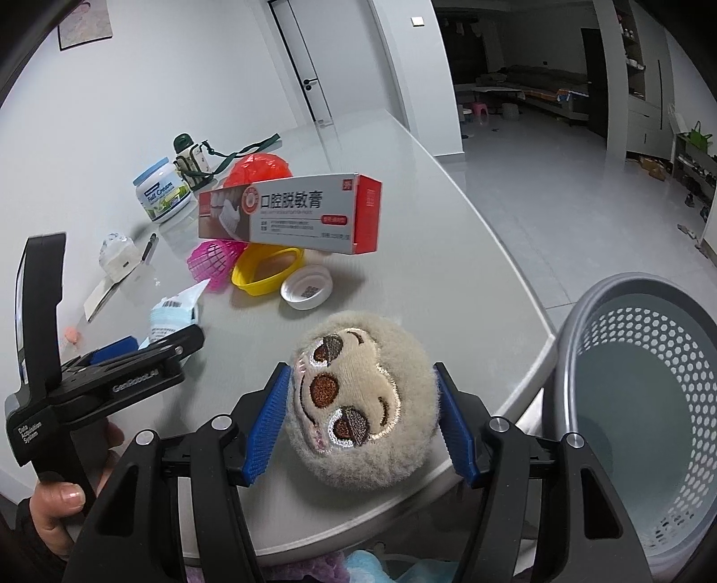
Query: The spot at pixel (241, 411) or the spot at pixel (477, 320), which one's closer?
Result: It's the spot at pixel (241, 411).
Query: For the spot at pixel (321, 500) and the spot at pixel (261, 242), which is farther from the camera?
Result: Looks like the spot at pixel (261, 242).
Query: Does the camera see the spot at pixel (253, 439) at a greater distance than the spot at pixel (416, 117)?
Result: no
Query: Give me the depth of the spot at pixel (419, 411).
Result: It's about 8.8 centimetres away.
